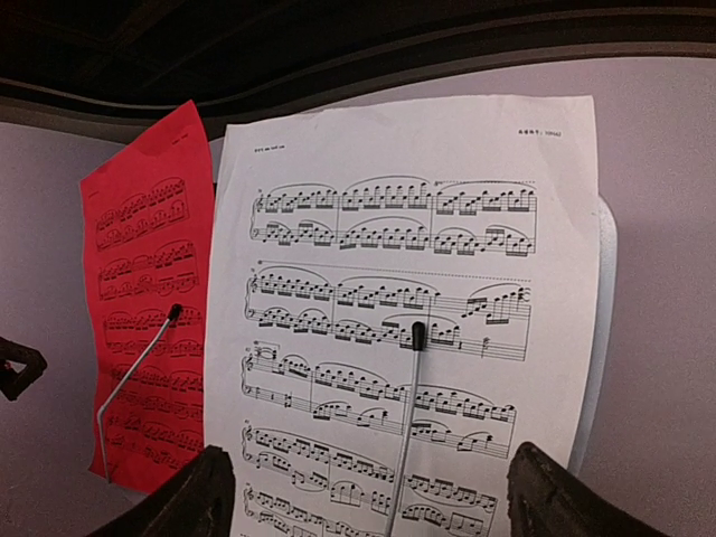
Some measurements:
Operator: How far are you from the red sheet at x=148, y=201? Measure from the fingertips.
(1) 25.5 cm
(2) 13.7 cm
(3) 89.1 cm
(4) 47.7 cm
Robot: 1
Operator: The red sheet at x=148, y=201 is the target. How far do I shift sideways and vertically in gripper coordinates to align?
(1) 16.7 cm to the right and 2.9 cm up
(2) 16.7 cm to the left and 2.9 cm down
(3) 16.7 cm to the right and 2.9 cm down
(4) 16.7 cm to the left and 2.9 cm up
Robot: 4
